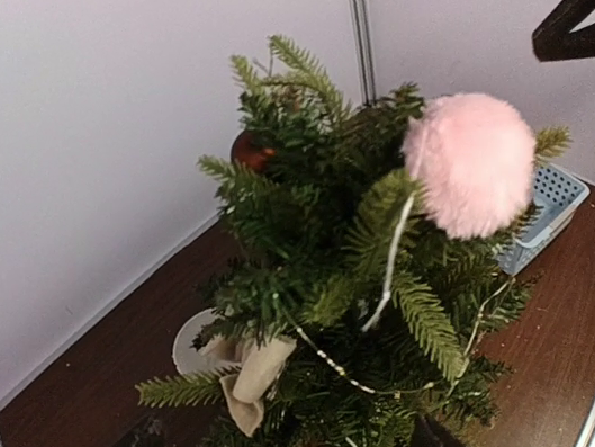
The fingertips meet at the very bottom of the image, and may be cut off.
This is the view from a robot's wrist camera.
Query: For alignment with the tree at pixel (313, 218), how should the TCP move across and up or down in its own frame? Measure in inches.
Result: The gripper should go 0.4 in to the right and 1.1 in up.
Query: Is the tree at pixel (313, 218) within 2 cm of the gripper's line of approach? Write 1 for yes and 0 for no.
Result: 0
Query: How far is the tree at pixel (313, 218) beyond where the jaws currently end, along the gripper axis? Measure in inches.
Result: Roughly 3.5 in ahead of the tips.
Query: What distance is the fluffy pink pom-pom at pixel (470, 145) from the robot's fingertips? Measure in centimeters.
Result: 10.8 cm, roughly.
